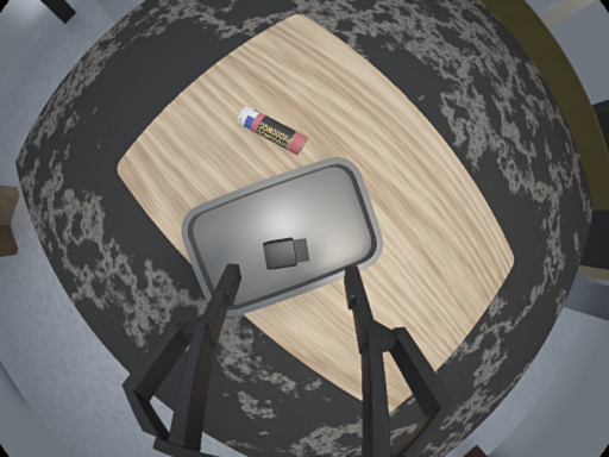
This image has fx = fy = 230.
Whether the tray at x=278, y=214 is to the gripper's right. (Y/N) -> N
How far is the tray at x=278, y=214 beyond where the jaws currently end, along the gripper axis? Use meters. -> 0.080 m
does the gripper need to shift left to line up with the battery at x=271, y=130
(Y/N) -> Y
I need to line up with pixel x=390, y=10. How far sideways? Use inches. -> 5.5 in to the right
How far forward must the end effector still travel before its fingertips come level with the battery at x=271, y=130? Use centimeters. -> 10.2 cm
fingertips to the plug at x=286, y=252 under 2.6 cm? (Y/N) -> N
